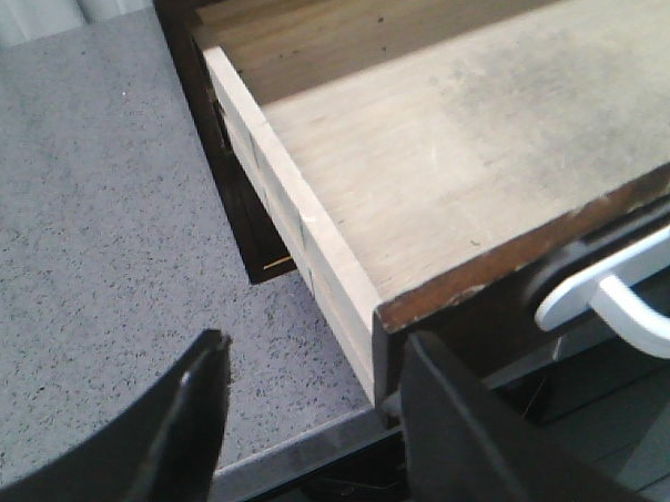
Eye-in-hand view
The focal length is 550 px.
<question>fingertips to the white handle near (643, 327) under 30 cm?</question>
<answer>Yes.</answer>
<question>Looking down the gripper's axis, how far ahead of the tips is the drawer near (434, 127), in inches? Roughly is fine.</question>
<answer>About 8 in along the axis.</answer>
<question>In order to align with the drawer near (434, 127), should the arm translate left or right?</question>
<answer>Right.</answer>
